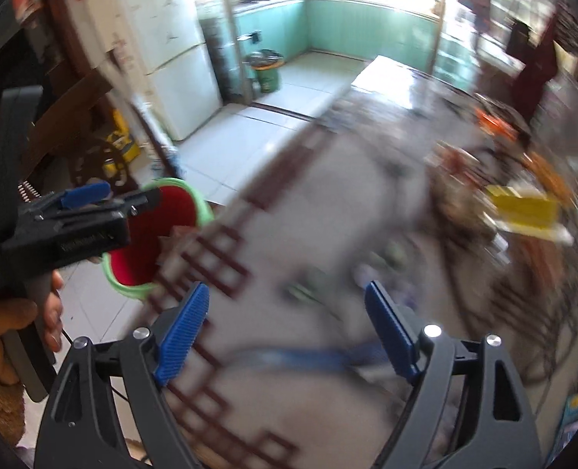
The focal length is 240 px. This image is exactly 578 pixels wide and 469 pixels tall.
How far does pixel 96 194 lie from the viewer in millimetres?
176

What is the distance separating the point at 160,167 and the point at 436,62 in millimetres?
1231

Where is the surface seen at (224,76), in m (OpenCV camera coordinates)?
(-0.518, -1.258, 1.535)

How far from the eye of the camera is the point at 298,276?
0.823 ft

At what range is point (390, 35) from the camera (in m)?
1.565

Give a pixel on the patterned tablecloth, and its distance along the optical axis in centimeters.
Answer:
(328,218), 28.0 centimeters

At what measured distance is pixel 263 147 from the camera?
4.626ft

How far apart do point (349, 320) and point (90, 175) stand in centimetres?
65.4

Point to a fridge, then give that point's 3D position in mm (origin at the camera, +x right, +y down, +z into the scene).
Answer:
(166, 69), at (-784, -1039, 1079)

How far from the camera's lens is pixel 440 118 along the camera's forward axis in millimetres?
363

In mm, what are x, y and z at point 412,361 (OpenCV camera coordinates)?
(43, 45, 66)

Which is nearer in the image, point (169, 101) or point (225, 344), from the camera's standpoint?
point (225, 344)

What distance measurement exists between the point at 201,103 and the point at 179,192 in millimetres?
1452

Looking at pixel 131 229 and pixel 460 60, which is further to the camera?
pixel 460 60

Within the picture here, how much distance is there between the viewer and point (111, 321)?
0.956 m

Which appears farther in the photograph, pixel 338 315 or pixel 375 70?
pixel 375 70

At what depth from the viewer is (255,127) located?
1518 mm

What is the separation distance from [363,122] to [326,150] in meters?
0.102

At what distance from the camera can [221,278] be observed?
256 millimetres
